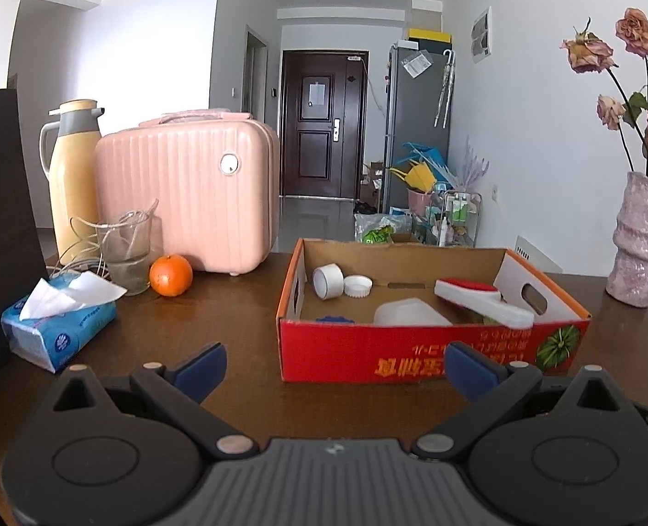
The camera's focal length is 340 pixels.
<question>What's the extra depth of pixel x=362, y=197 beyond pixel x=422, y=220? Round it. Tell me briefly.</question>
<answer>Looks like 2.1 m.</answer>
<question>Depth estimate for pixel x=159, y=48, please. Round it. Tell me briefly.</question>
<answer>2.2 m or so.</answer>
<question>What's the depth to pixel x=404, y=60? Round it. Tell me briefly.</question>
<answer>Looks like 2.5 m.</answer>
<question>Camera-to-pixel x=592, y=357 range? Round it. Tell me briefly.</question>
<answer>Close to 0.3 m.</answer>
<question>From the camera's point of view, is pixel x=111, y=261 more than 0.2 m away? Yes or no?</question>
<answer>Yes</answer>
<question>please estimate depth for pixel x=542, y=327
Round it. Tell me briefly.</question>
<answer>0.3 m or so.</answer>
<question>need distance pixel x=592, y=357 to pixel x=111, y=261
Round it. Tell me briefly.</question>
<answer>Approximately 0.7 m.</answer>
